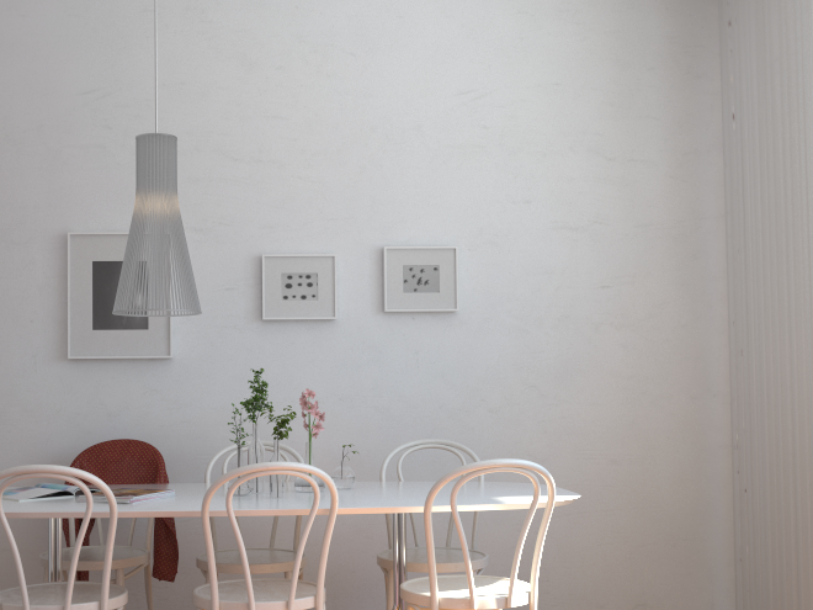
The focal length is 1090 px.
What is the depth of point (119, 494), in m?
3.491
